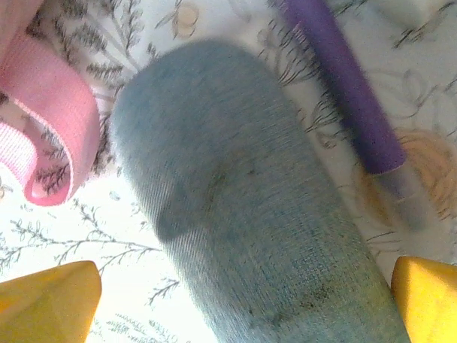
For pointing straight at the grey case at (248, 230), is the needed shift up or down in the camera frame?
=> up
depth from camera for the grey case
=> 84 mm
